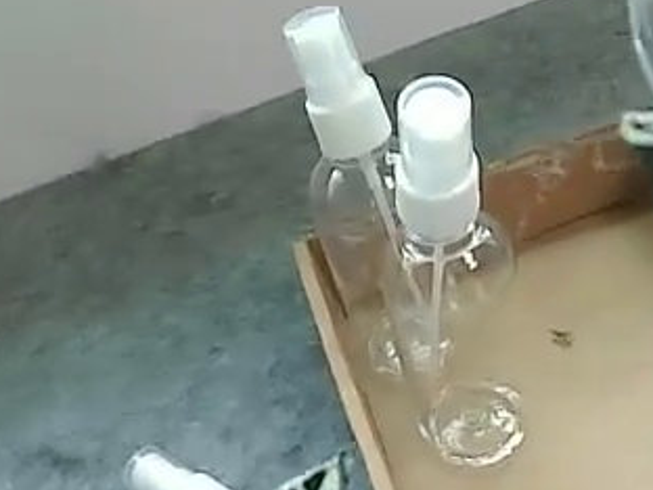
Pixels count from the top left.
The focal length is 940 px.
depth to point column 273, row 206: 44.6 cm
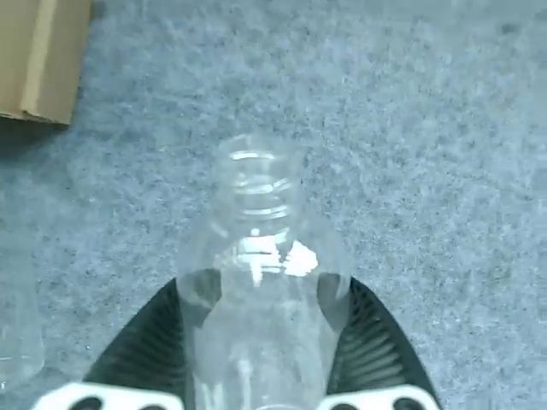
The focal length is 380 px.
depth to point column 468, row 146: 22.4 cm
